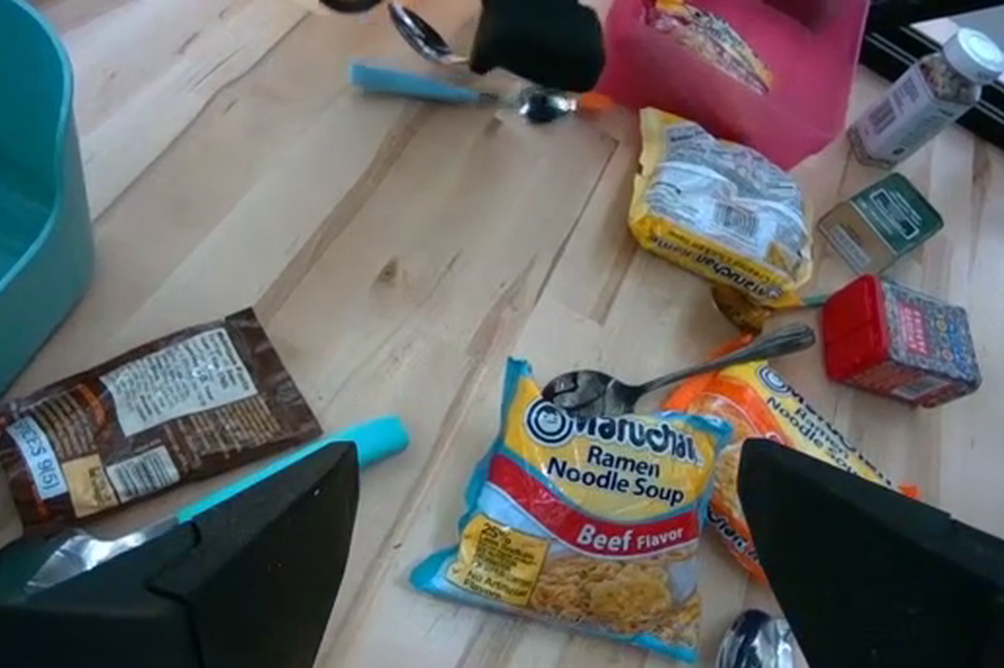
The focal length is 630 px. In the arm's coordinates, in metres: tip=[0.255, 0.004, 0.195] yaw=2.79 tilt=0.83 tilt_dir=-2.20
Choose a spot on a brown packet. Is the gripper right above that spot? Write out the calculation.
Brown packet: pixel (189, 406)
Where the gripper would land: (389, 584)
Error right in the picture ≈ -0.099 m
Error up in the picture ≈ 0.073 m
Picture right, in the arm's axes = (cos(yaw), sin(yaw)) = (cos(2.79), sin(2.79)) = (-0.939, 0.344)
Picture up, in the arm's axes = (-sin(yaw), cos(yaw)) = (-0.344, -0.939)
Move = error right × picture right + error up × picture up = -0.099 × (-0.939, 0.344) + 0.073 × (-0.344, -0.939) = (0.068, -0.103) m
Goal = tip + move = (0.255, 0.004) + (0.068, -0.103) = (0.323, -0.099) m
Length of the move = √(0.068² + (-0.103)²) = 0.123 m
Lined up (within 0.02 m)? 0.123 ≥ 0.02, so no
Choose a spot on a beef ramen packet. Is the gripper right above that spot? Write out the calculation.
Beef ramen packet: pixel (573, 554)
Where the gripper would land: (389, 584)
Error right in the picture ≈ 0.075 m
Error up in the picture ≈ 0.010 m
Picture right, in the arm's axes = (cos(yaw), sin(yaw)) = (cos(2.79), sin(2.79)) = (-0.939, 0.344)
Picture up, in the arm's axes = (-sin(yaw), cos(yaw)) = (-0.344, -0.939)
Move = error right × picture right + error up × picture up = 0.075 × (-0.939, 0.344) + 0.010 × (-0.344, -0.939) = (-0.074, 0.016) m
Goal = tip + move = (0.255, 0.004) + (-0.074, 0.016) = (0.181, 0.020) m
Length of the move = √((-0.074)² + 0.016²) = 0.076 m
Lined up (within 0.02 m)? 0.076 ≥ 0.02, so no
